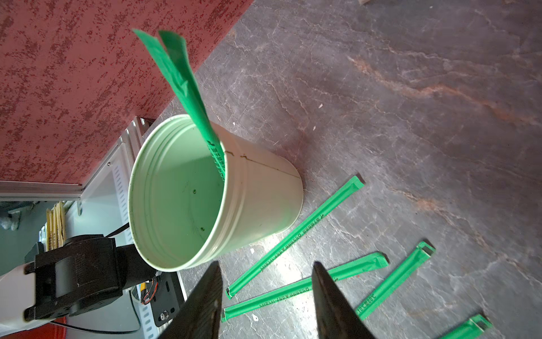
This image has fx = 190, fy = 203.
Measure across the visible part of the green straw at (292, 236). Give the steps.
Physical size ≈ 23.8 cm
Opposite edges: (226, 293), (359, 180)
Size in the image = √((359 − 226)² + (293 − 180)²) = 175 px
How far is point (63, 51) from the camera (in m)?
0.312
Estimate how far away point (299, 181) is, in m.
0.242
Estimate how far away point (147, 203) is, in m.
0.168
